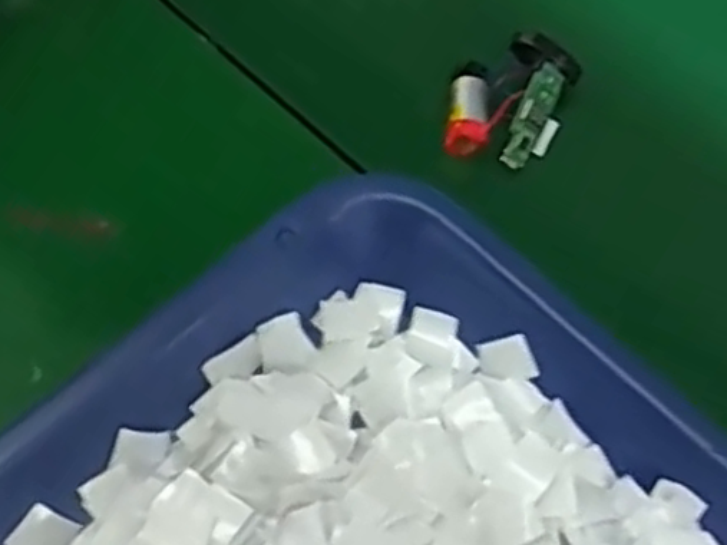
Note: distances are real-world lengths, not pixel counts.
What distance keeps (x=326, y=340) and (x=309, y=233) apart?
3.8 centimetres

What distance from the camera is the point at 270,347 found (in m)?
0.323

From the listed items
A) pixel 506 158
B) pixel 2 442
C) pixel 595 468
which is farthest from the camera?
pixel 506 158

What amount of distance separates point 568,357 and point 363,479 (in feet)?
0.253

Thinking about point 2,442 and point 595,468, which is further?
point 595,468

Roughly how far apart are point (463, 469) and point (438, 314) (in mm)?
57

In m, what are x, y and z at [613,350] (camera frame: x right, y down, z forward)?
(0.084, 0.026, 0.328)

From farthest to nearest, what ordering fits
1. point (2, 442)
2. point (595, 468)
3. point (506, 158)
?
1. point (506, 158)
2. point (595, 468)
3. point (2, 442)

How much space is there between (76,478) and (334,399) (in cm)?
8.4

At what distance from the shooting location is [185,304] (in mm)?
310

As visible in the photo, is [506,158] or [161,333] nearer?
[161,333]

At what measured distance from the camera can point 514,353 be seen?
1.056 ft

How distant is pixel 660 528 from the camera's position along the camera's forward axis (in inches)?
11.74

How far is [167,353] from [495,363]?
4.25 inches

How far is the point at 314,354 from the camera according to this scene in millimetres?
327

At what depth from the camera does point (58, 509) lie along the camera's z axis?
28.9 centimetres

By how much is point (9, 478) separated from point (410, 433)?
0.120 metres

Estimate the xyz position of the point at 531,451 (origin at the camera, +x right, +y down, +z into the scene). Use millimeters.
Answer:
(52, 55, 302)

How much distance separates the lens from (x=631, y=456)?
0.309 metres

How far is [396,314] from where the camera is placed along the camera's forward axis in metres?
0.343

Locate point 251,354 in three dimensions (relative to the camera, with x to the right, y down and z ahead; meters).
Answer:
(-0.037, 0.027, 0.320)

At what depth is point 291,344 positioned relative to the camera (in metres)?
0.326

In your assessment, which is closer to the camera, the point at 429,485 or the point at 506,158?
the point at 429,485
